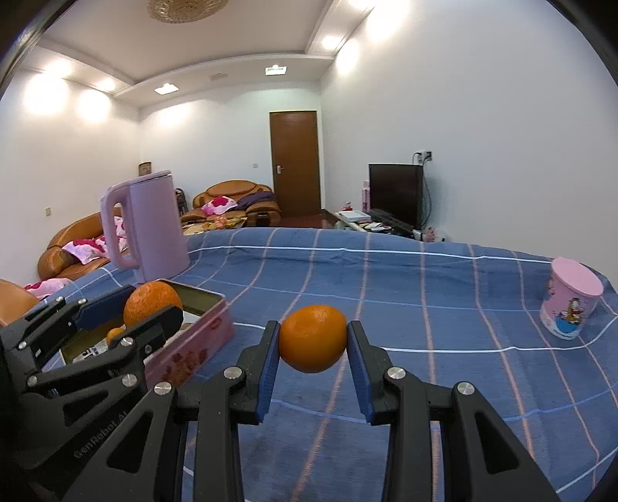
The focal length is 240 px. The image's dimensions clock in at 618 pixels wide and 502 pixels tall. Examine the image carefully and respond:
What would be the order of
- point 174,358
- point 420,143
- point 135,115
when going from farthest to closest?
point 135,115 → point 420,143 → point 174,358

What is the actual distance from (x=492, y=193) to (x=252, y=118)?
402.4 cm

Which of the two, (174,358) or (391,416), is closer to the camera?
(391,416)

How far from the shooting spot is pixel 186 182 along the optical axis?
3711 millimetres

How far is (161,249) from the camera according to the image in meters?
0.40

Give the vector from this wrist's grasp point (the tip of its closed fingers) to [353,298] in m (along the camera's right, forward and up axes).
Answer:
(0.058, 0.196, -0.009)

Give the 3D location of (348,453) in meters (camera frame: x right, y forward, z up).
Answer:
(0.026, 0.128, -0.133)

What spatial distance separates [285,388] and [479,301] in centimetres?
29.1

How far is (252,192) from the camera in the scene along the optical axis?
3.67 meters

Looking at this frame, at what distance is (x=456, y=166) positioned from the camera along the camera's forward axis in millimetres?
1143

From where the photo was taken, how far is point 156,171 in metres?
3.48

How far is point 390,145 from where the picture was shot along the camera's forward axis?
1848 mm

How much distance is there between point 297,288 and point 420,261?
19.2 centimetres

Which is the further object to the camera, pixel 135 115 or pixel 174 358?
pixel 135 115

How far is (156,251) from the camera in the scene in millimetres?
393

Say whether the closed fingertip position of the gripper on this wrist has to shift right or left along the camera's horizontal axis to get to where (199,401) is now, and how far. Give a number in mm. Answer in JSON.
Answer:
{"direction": "left", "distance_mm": 38}

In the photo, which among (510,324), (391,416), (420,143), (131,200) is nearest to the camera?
(391,416)

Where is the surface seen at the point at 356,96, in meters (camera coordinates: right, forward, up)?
(0.535, 2.250, 1.999)

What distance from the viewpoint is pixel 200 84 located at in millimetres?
2903

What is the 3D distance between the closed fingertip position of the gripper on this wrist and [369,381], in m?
0.06

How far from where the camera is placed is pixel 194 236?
0.52 m

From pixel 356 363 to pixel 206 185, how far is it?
174.94 inches

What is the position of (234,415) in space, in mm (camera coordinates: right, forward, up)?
(-24, 61, -47)

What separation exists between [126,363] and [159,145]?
4830mm

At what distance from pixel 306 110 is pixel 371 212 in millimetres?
2942

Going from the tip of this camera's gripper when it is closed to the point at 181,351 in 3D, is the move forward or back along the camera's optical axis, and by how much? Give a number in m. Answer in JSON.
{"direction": "forward", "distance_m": 0.057}

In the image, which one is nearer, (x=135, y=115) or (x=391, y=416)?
(x=391, y=416)
